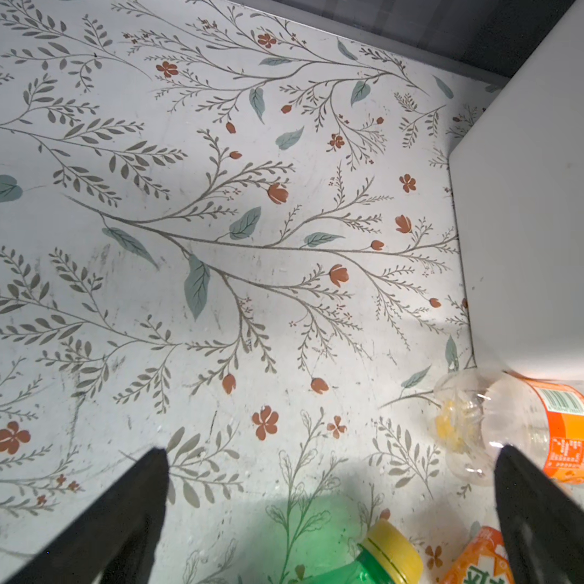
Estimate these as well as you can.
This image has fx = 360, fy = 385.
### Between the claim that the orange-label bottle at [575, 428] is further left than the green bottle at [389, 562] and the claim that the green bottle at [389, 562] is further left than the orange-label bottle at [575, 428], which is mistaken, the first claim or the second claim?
The first claim

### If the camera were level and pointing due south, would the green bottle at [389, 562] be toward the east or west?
West

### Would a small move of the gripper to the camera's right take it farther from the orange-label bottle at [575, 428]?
No

